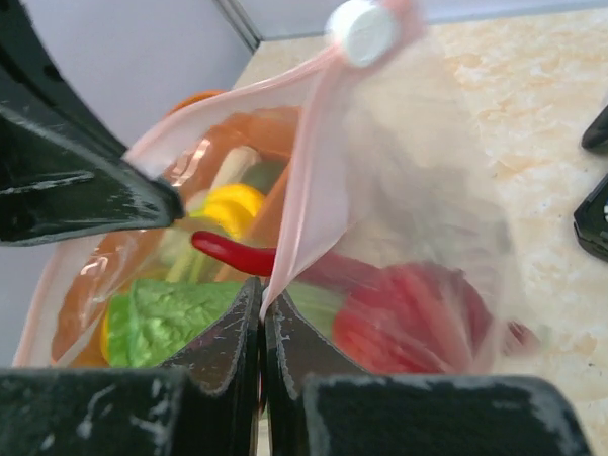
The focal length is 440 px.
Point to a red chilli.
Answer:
[236, 255]

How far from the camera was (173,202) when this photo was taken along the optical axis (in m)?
0.165

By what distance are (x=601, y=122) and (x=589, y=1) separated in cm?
21.9

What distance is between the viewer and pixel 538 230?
18.18 inches

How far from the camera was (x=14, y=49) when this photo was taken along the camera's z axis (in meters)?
0.163

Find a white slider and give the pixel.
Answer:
(359, 28)

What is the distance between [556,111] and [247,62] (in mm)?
662

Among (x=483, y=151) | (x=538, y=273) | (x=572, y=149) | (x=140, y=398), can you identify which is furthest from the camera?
(x=483, y=151)

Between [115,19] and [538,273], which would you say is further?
[115,19]

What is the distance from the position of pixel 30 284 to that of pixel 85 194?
0.672 m

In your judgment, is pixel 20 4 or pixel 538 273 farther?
pixel 538 273

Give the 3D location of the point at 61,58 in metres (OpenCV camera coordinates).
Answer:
(-0.393, -0.275, 0.676)

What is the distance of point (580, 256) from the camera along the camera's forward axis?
0.431 meters

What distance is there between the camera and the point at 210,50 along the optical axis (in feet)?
2.938

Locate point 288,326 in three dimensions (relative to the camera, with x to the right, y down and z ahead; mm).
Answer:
(-4, 22, 100)

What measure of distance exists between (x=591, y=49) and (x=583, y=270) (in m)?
0.292

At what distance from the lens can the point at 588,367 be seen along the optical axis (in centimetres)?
38.5

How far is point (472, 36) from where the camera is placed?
643 millimetres

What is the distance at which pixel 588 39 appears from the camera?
0.550m

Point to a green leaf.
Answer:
(165,324)
